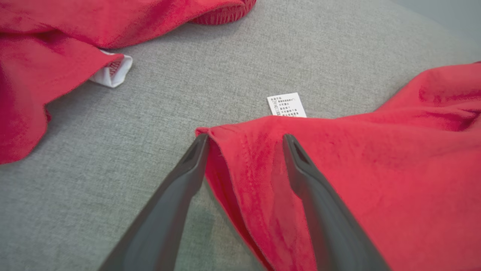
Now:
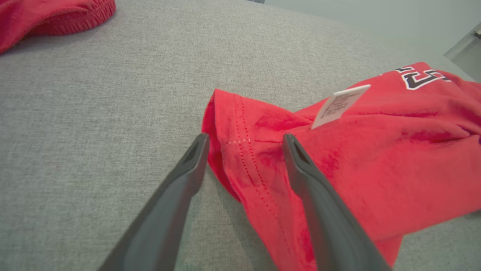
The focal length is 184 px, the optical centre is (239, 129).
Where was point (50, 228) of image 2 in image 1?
[217, 258]
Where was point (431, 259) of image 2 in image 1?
out of view
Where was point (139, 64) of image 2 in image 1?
[288, 79]
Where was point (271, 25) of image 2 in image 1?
[412, 41]
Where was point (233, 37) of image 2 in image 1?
[376, 55]
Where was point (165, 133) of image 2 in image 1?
hidden
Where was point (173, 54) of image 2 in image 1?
[319, 70]
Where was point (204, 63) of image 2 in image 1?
[351, 88]
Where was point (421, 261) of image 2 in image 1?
out of view
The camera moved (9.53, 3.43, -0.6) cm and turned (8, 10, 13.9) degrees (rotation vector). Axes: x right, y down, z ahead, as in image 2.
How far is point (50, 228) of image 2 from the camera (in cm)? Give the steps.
Match in image 1: (217, 258)
Lens distortion: too large to triangulate
Depth ≈ 9.5 cm
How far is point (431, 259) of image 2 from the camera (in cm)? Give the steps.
Match in image 1: out of view, so can't triangulate
Depth ≈ 13.6 cm
